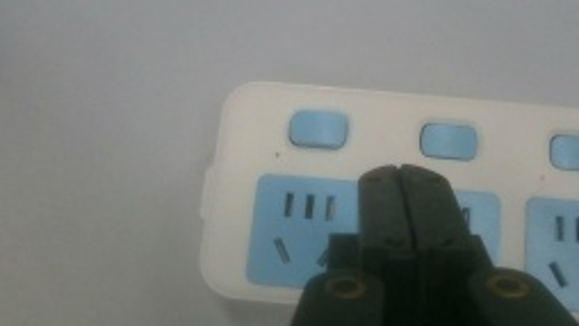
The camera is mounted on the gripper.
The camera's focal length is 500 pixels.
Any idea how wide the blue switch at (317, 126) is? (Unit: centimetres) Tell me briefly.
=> The real-world width of the blue switch at (317, 126) is close to 1.2 cm.
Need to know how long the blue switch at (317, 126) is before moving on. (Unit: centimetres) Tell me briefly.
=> The maximum extent of the blue switch at (317, 126) is roughly 1.8 cm.
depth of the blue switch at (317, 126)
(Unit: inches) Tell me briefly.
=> From where the picture was taken, the blue switch at (317, 126) is about 6.3 in away.
